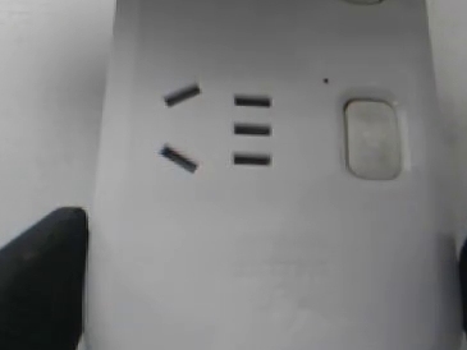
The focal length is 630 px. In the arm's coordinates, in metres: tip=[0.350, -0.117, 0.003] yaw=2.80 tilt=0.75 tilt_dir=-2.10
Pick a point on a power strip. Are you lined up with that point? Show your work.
Power strip: at (271, 267)
Going straight down, the gripper lands at: (282, 278)
Offset right in the image ≈ -0.004 m
Offset up in the image ≈ 0.001 m
Image right, in the arm's axes = (cos(yaw), sin(yaw)) = (cos(2.80), sin(2.80)) = (-0.942, 0.335)
Image up, in the arm's axes = (-sin(yaw), cos(yaw)) = (-0.335, -0.942)
Move = offset right * image right + offset up * image up = -0.004 * (-0.942, 0.335) + 0.001 * (-0.335, -0.942) = (0.003, -0.002) m
Target = tip + move = (0.350, -0.117) + (0.003, -0.002) = (0.353, -0.119) m
Distance to move = sqrt(0.003^2 + (-0.002)^2) = 0.004 m
Lined up (within 0.02 m)? 0.004 < 0.02, so yes
